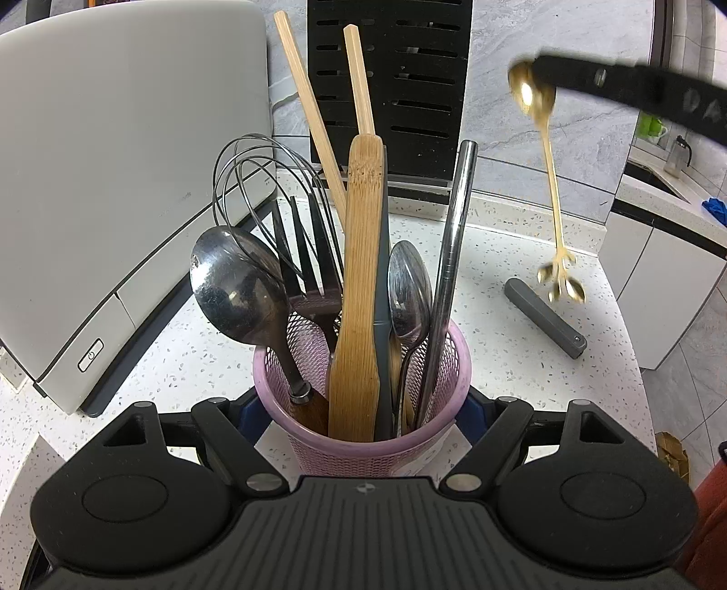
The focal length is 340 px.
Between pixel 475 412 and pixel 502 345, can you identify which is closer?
pixel 475 412

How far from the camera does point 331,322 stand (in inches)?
5.18

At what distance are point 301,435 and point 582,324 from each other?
296 mm

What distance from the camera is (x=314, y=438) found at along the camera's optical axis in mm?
105

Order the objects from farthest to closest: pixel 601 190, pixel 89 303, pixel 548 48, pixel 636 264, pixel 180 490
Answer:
pixel 636 264
pixel 601 190
pixel 548 48
pixel 89 303
pixel 180 490

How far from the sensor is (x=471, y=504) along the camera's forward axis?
0.053 m

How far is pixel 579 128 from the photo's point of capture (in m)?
0.294

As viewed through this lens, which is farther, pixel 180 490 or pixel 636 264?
pixel 636 264

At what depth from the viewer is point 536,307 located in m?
0.282

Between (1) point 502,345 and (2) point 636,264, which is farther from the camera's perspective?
(2) point 636,264

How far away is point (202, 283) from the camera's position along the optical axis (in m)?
0.117

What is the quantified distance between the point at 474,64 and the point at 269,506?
40.0cm

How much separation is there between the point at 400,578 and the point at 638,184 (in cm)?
84.5

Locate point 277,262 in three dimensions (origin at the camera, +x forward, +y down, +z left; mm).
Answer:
(130, -15, 33)

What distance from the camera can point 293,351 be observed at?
0.141m

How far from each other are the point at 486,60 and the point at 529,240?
0.225 m

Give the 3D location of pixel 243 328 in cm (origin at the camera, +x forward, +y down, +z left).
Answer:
(12.4, 1.0, 4.5)

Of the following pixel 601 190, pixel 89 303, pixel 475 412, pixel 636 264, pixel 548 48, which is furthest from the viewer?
pixel 636 264

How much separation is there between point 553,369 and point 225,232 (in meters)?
0.258

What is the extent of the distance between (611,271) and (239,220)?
0.993 meters

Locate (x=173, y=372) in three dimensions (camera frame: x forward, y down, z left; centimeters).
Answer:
(24.0, 5.7, 15.2)

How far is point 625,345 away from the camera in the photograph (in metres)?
0.263

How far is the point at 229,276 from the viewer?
11.8 cm
